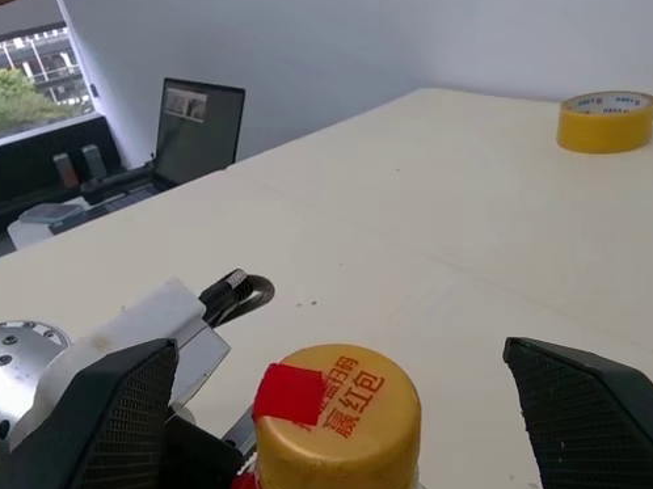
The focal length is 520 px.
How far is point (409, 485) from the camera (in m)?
0.090
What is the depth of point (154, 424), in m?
0.087
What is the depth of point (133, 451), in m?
0.078
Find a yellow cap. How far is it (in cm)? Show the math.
Location: (337, 476)
Opposite edges: (257, 443), (418, 443)
Size in the image = 418 − 257 = 161 px
Real size ≈ 2.7 cm
Distance from the camera = focal length × real size / size in the image = 520 × 2.7 / 161 = 8.7 cm
